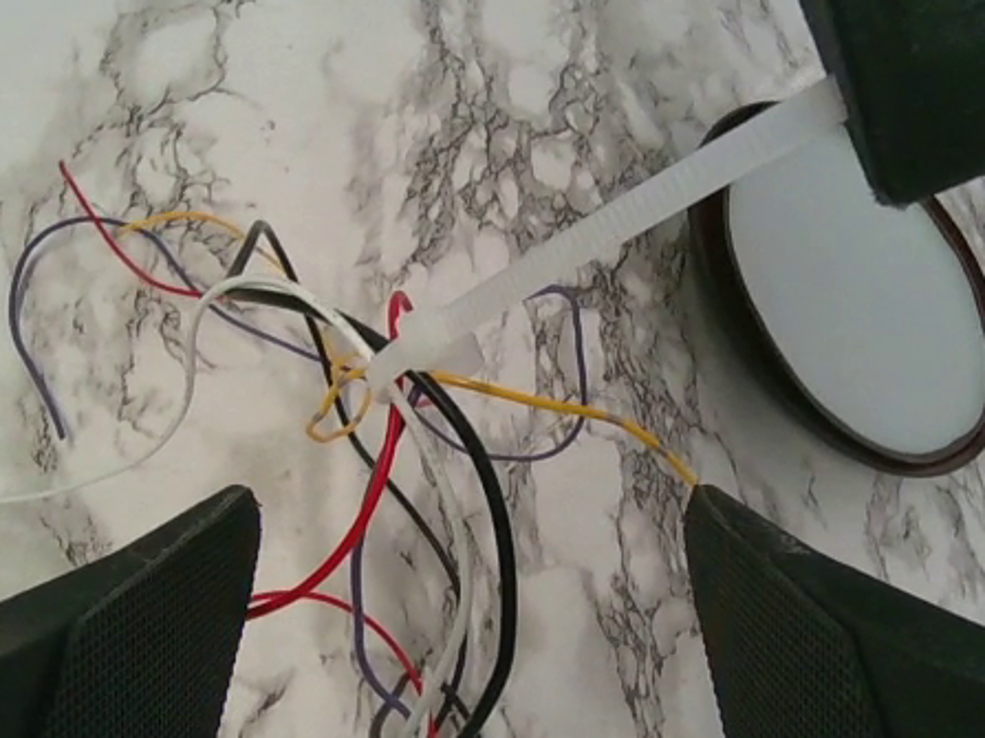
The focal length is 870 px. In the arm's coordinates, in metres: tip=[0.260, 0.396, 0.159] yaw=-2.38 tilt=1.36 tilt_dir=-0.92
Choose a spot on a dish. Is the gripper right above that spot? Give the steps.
Dish: at (858, 307)
Spot straight below the gripper: (271, 654)
Error right in the picture ≈ 0.263 m
Error up in the picture ≈ 0.182 m
Picture right, in the arm's axes = (cos(yaw), sin(yaw)) = (cos(-2.38), sin(-2.38)) = (-0.724, -0.690)
Picture up, in the arm's axes = (-sin(yaw), cos(yaw)) = (0.690, -0.724)
Move = error right · picture right + error up · picture up = 0.263 · (-0.724, -0.690) + 0.182 · (0.690, -0.724) = (-0.065, -0.313) m
Target = tip + move = (0.260, 0.396) + (-0.065, -0.313) = (0.195, 0.083) m
Length of the move = √((-0.065)² + (-0.313)²) = 0.320 m
Lined up (within 0.02 m)? 0.320 ≥ 0.02, so no
